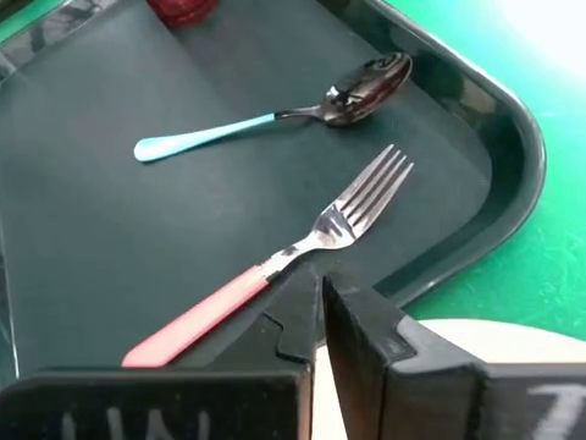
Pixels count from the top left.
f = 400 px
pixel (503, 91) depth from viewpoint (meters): 0.222
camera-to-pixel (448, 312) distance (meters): 0.203
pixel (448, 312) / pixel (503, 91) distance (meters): 0.126
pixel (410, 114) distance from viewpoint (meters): 0.259
